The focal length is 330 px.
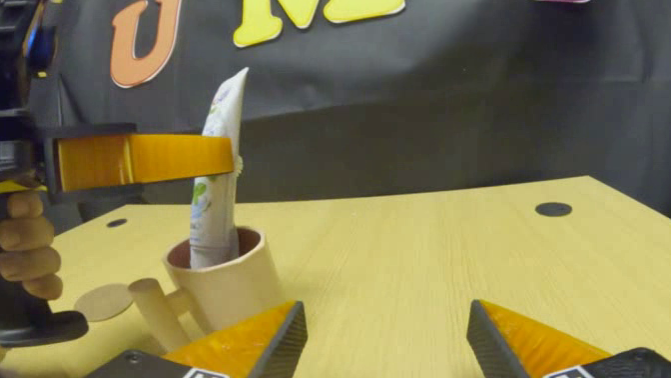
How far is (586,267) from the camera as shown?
0.777ft

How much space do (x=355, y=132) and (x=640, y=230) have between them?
19.17 inches

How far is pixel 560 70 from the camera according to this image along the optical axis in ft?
1.498

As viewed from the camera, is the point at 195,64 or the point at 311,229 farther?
the point at 195,64

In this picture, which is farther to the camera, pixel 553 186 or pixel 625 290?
pixel 553 186

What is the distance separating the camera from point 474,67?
49.8 centimetres

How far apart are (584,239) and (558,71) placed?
37.4cm

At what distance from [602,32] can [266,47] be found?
2.179 ft

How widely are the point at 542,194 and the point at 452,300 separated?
0.333 metres

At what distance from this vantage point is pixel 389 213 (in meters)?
0.486

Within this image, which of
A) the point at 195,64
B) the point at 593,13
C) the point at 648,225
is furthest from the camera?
the point at 195,64

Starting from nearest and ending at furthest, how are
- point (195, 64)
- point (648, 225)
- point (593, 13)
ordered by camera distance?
point (648, 225), point (593, 13), point (195, 64)

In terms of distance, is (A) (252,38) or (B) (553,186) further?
(A) (252,38)

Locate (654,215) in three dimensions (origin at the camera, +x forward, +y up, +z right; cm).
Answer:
(29.2, -4.1, 43.7)

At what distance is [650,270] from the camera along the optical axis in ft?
0.645

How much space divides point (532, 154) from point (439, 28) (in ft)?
1.007

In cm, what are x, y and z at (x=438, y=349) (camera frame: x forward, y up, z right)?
(19.4, -12.6, 6.8)

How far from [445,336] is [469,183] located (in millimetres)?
414

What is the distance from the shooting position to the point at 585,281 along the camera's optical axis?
0.218 metres

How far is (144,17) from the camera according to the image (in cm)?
65.6

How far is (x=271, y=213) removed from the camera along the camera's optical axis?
0.572m

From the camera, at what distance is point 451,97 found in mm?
523

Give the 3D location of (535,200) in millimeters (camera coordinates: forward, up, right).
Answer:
(433, -19, 302)
